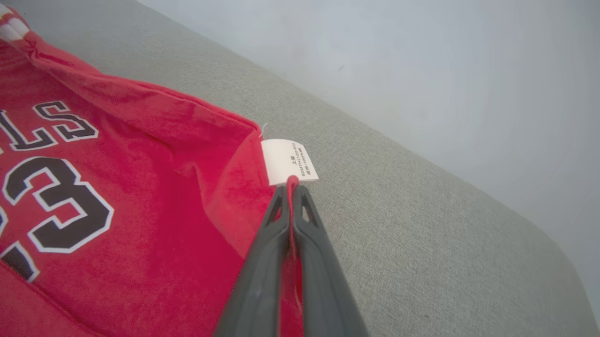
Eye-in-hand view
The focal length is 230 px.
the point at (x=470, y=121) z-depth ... 37.5 cm
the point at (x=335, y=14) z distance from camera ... 40.2 cm
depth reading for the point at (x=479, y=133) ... 37.2 cm
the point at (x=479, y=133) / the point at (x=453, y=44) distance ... 15.0 cm
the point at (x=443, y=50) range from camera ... 36.7 cm
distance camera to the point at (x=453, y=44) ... 35.5 cm
